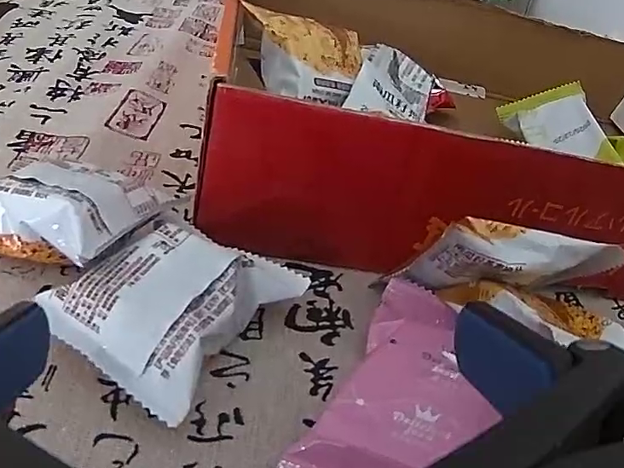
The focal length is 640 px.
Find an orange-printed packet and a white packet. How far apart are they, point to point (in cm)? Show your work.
Orange-printed packet: pixel (473, 251), depth ≈ 19.7 cm
White packet: pixel (71, 208), depth ≈ 19.5 cm
Offset across the image ≈ 12.9 cm
Depth offset = 19.7 - 19.5 = 0.2 cm
Total distance = √(offset across the image² + depth offset²) = √(12.9² + 0.2²) = 12.9 cm
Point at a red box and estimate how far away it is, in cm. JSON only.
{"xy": [298, 181], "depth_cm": 22.9}
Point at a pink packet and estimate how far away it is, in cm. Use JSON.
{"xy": [407, 408], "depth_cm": 16.8}
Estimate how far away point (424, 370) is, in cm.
18.2
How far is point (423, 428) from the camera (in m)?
0.162
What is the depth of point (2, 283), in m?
0.209
